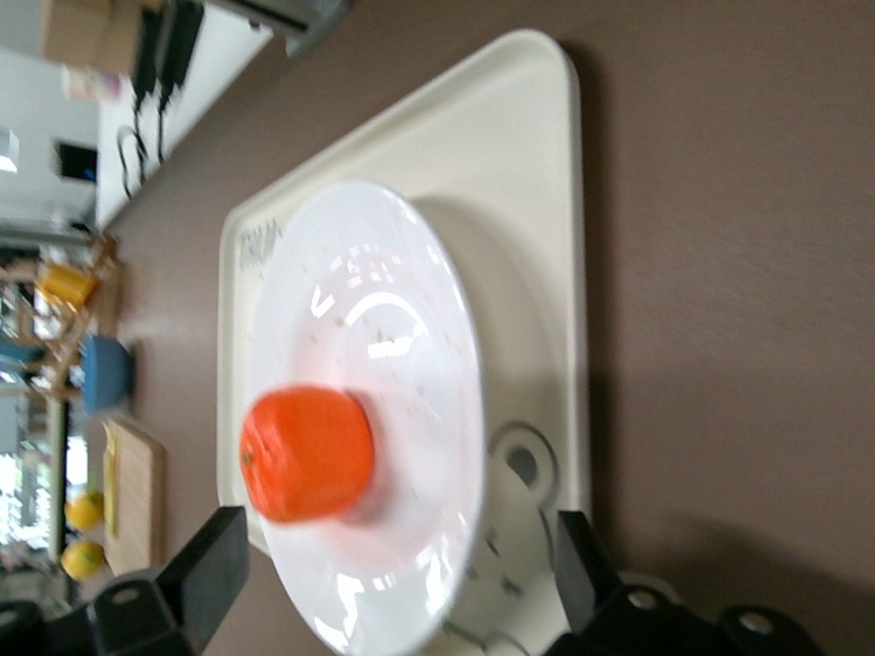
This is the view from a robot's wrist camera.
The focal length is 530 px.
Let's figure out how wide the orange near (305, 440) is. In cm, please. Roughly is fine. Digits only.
7
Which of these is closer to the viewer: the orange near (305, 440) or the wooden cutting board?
orange
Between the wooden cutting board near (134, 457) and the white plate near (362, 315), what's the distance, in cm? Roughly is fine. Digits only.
63
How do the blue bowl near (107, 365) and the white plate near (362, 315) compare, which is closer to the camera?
white plate
